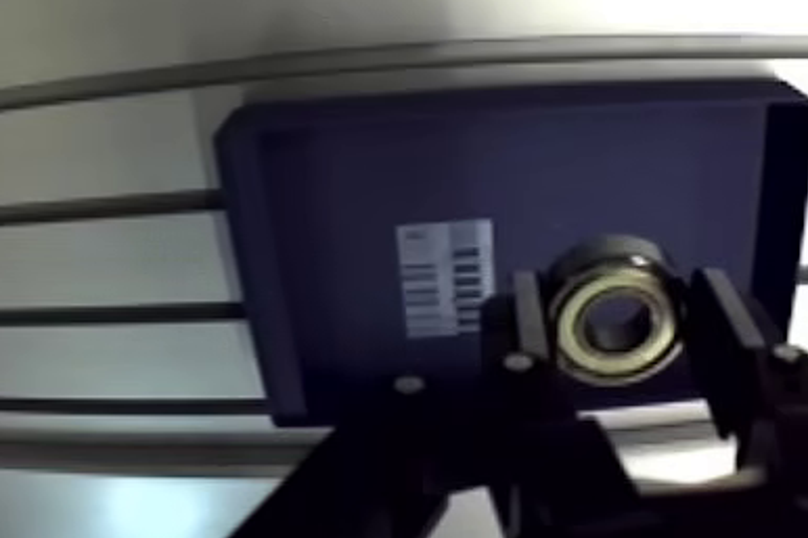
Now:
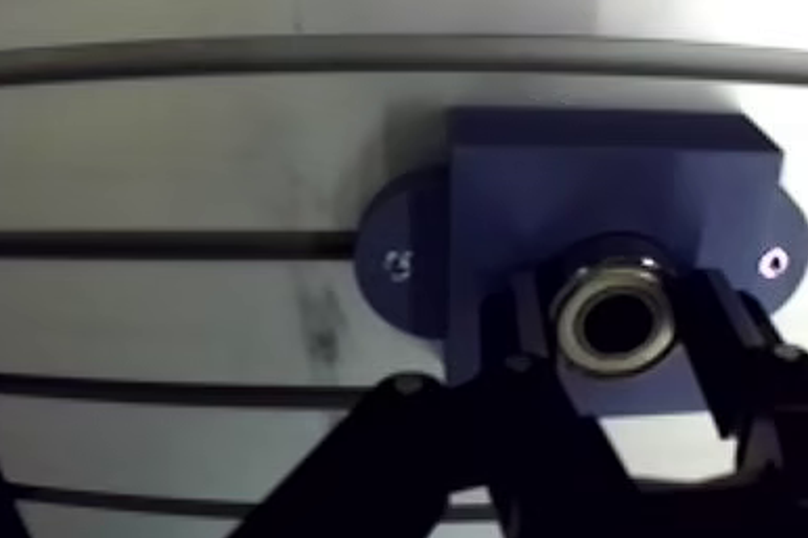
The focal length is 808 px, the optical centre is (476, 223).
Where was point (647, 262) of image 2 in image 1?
moved
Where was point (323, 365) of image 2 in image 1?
out of view
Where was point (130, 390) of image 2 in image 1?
out of view
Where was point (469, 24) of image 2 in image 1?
out of view
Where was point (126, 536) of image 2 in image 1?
out of view
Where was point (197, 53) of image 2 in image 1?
out of view
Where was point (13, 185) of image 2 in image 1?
out of view
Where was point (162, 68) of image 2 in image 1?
out of view
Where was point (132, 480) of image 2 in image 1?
out of view
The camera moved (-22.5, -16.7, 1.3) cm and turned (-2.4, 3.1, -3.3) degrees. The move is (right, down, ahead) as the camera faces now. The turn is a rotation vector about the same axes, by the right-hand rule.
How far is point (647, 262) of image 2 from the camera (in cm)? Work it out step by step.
Same point in image 1: it moved, so can't triangulate
Depth by eye: about 17.3 cm
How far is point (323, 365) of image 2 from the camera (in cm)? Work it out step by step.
Same point in image 1: out of view, so can't triangulate
Depth by eye: about 21.9 cm
